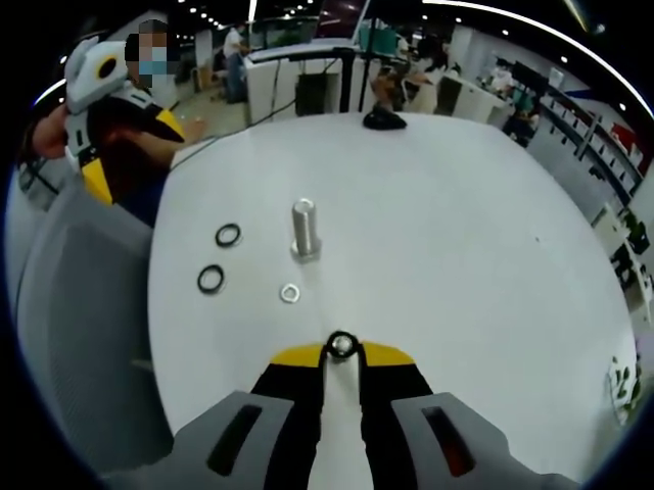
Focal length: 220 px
Along the camera's viewing axis, point <449, 232> is 25.8 centimetres out.
Between point <360, 160> and point <365, 339>, the distance is 27.5 centimetres.
Comparing point <377, 126> with point <189, 400>, the nearer to the camera is point <189, 400>.
